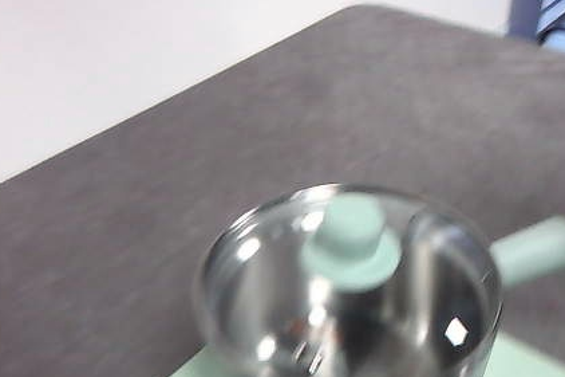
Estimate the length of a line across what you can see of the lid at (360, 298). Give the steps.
True span ≈ 15.4 cm
Endpoints: (195, 291), (499, 304)
Span in the image = √((499 − 195)² + (304 − 291)²) = 304 px
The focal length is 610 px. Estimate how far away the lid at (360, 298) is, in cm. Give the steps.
Depth = focal length × true span ÷ span in the image = 610 × 15.4 ÷ 304 = 30.9 cm
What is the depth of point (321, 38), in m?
0.90
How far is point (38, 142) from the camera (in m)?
0.65
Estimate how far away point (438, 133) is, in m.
0.70
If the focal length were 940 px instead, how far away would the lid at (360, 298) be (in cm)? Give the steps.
Depth = focal length × true span ÷ span in the image = 940 × 15.4 ÷ 304 = 47.6 cm
